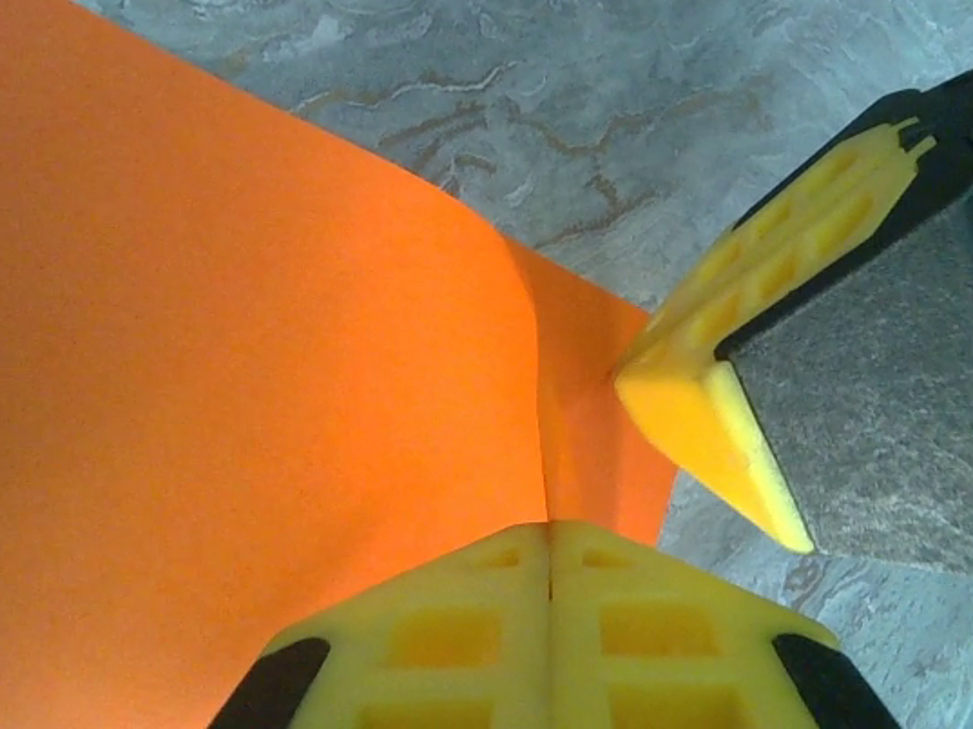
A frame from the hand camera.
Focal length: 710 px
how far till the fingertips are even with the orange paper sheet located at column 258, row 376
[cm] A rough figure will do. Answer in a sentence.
Measured along the approach axis, the fingertips are short of the orange paper sheet located at column 258, row 376 by 3 centimetres.

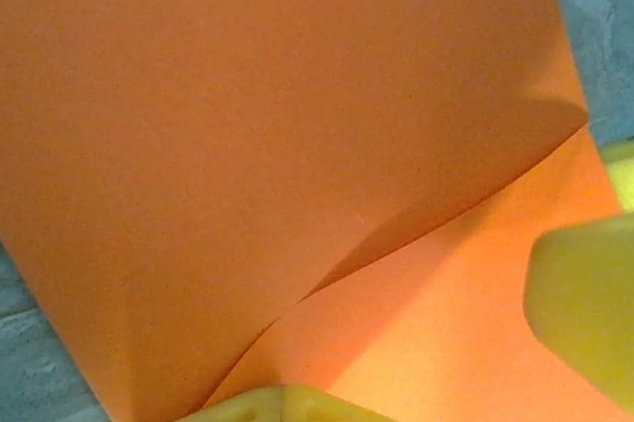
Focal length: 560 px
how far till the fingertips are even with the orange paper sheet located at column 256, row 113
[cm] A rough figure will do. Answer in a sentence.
Measured along the approach axis, the fingertips are short of the orange paper sheet located at column 256, row 113 by 1 centimetre.

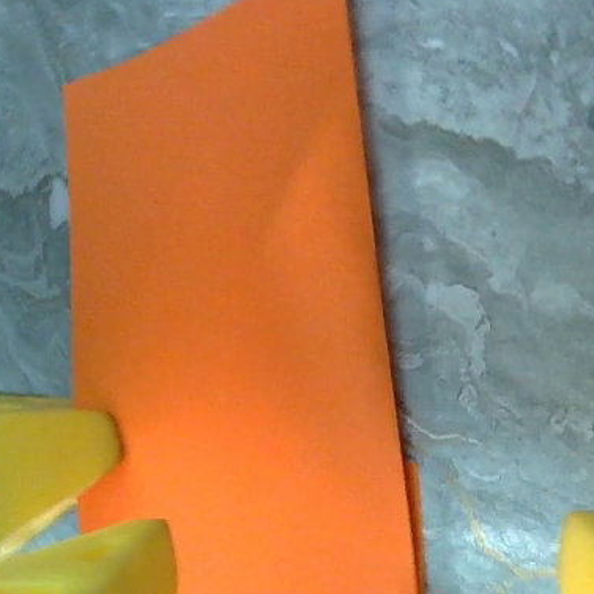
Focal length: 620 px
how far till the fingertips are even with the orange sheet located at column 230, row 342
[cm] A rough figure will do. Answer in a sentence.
Measured along the approach axis, the fingertips are short of the orange sheet located at column 230, row 342 by 7 centimetres.

